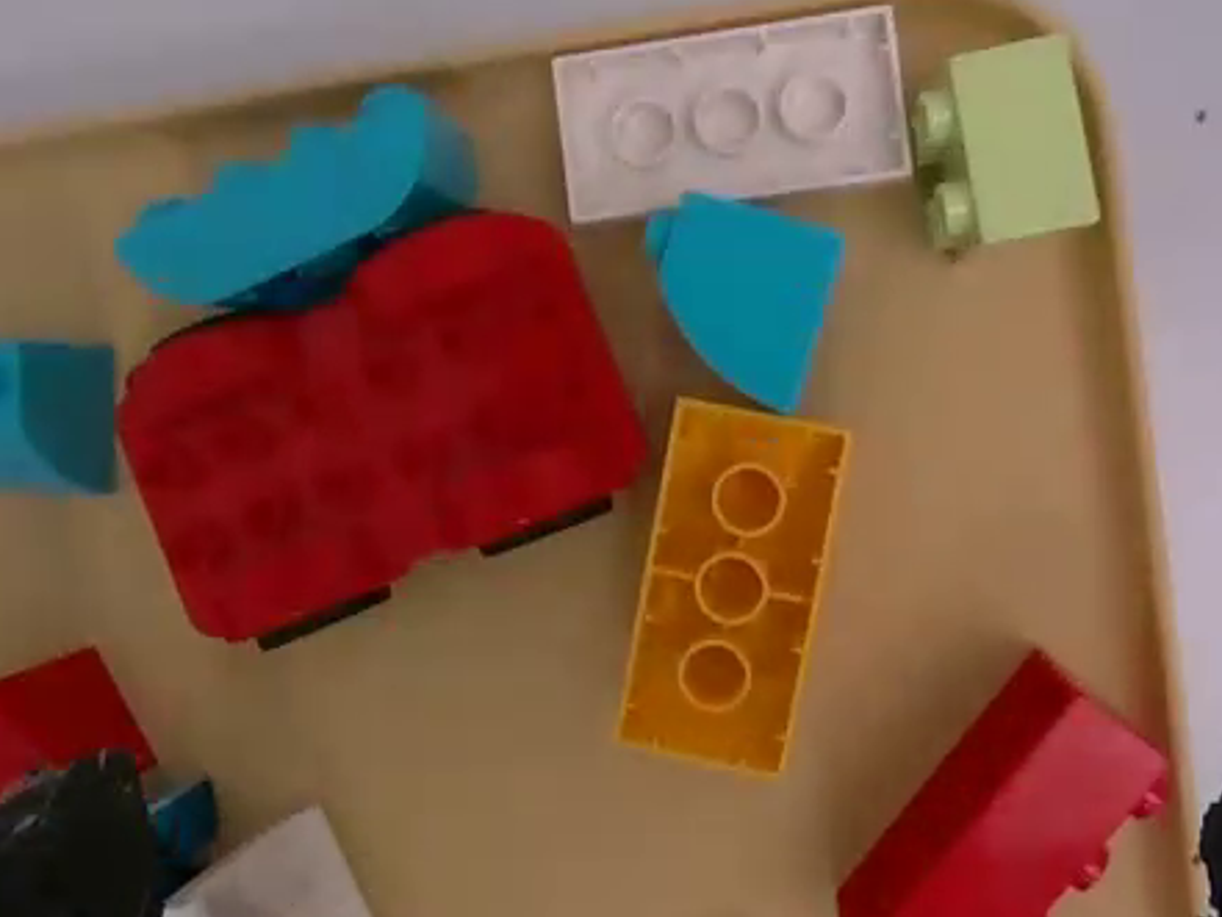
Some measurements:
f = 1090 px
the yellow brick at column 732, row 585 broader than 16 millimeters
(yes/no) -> yes
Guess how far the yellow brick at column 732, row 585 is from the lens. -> 19.9 centimeters
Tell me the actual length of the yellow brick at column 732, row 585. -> 6.5 centimeters
